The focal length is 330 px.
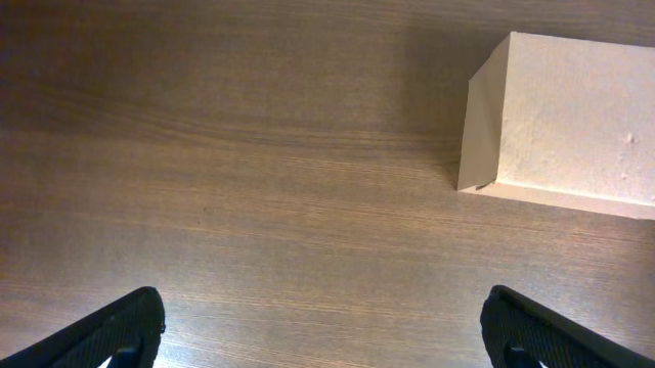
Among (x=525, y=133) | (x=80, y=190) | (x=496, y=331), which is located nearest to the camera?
(x=496, y=331)

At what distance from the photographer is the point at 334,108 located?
393 mm

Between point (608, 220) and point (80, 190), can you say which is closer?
point (608, 220)

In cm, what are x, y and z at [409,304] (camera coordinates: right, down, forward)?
(8.7, 12.8, 35.7)

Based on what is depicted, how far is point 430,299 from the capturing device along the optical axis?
1.171 feet

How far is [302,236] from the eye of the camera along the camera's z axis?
0.374m

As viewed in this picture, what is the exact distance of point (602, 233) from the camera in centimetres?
35.7

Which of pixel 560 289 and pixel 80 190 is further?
pixel 80 190

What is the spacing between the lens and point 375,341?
1.161ft

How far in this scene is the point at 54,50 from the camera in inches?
16.77

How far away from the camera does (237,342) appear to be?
36.1 centimetres

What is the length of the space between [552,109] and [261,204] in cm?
29.7

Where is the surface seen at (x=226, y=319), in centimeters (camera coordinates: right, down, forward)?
(-11.3, 14.8, 36.5)

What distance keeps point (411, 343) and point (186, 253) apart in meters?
0.268

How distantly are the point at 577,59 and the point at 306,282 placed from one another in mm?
332

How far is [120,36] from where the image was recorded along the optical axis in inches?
16.68

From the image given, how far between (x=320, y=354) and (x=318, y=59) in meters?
0.338
